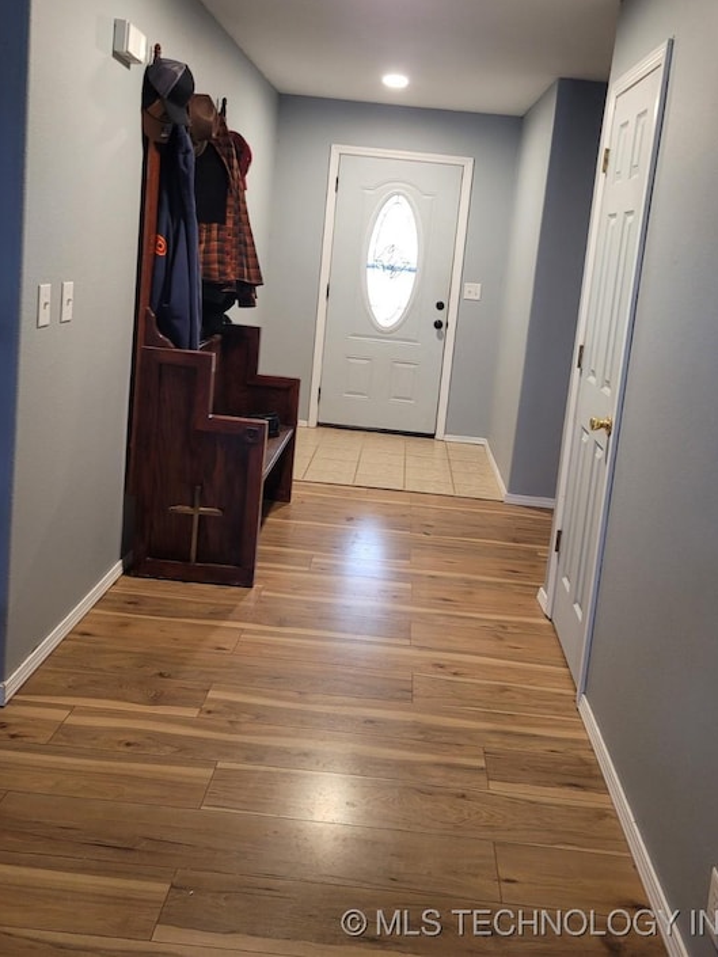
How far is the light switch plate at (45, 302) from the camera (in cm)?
228.1
